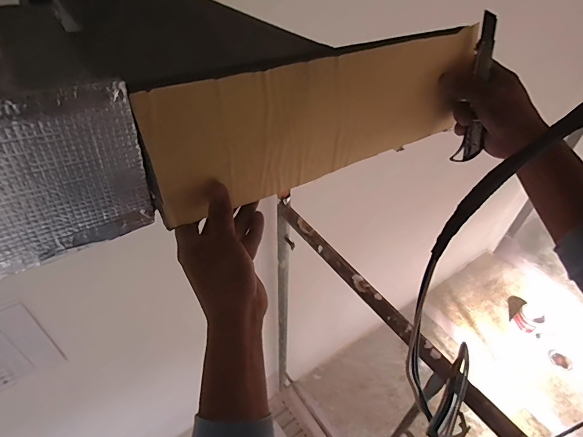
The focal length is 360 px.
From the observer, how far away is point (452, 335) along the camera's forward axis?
250.3cm

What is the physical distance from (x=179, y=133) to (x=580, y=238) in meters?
0.42

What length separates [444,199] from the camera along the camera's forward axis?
4.126 feet

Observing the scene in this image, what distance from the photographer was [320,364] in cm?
226.2

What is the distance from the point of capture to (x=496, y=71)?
44.5 centimetres

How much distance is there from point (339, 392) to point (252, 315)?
2109mm

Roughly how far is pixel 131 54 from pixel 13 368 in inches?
38.36

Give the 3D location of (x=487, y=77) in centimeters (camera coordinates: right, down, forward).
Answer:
(24.2, -17.4, 44.9)

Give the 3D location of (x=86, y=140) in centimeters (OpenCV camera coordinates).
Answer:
(-15.4, -5.9, 27.4)

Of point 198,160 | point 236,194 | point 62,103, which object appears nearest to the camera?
point 62,103

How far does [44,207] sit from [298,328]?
7.006ft

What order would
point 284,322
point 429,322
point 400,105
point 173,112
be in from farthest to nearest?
1. point 429,322
2. point 284,322
3. point 400,105
4. point 173,112

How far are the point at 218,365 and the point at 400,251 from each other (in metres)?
1.24

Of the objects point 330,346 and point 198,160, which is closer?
point 198,160

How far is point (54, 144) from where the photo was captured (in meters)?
0.26

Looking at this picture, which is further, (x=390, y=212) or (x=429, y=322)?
(x=429, y=322)

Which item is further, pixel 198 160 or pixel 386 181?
pixel 386 181

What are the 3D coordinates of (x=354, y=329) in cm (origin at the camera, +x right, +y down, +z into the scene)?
(40.2, 71.1, 232.4)

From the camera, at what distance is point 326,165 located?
426mm

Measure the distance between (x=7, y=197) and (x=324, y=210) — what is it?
1.28 m

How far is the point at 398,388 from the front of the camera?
2187 mm

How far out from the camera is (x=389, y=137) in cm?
46.5

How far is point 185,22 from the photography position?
1.503 ft
